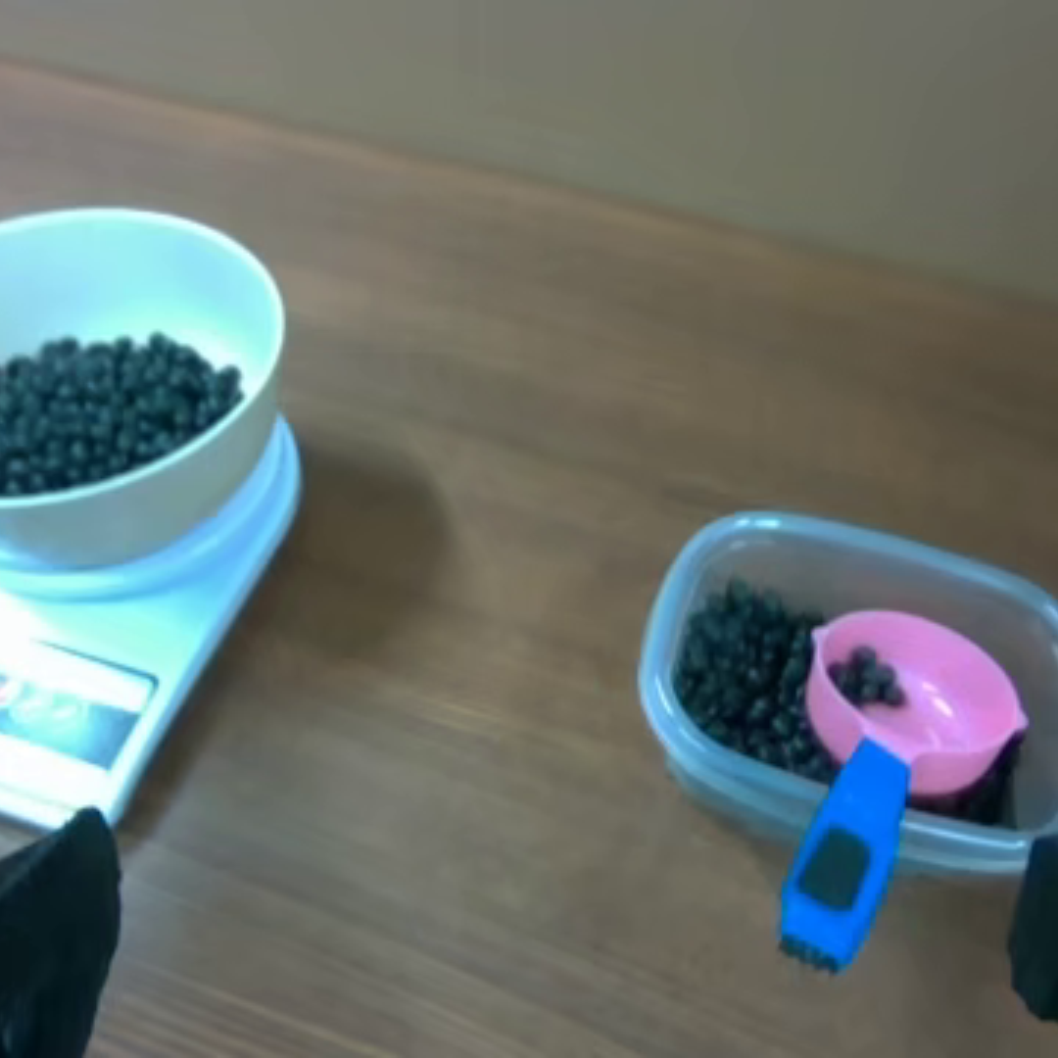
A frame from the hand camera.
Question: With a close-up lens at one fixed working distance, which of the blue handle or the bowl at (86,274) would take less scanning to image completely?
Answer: the blue handle

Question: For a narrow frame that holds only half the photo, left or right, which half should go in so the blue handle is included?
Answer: right

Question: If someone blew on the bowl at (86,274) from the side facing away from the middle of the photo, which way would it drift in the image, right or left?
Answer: right

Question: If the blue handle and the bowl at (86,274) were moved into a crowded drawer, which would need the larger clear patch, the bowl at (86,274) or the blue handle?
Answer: the bowl

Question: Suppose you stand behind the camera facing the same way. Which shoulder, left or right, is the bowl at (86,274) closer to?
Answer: left

